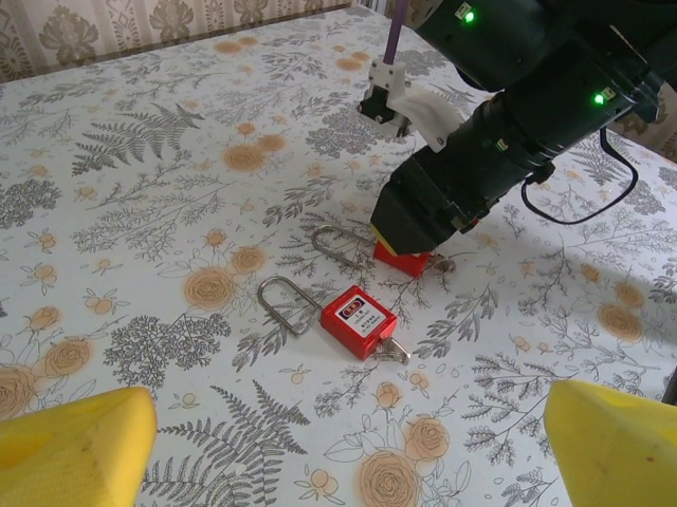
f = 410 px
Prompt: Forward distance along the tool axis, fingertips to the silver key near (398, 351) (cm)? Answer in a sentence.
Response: To be level with the silver key near (398, 351), the gripper must still advance 16.9 centimeters.

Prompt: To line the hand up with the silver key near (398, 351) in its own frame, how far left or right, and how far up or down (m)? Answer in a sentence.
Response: The in-plane displacement from the gripper axis to the silver key near (398, 351) amounts to 0.038 meters to the right and 0.122 meters down.

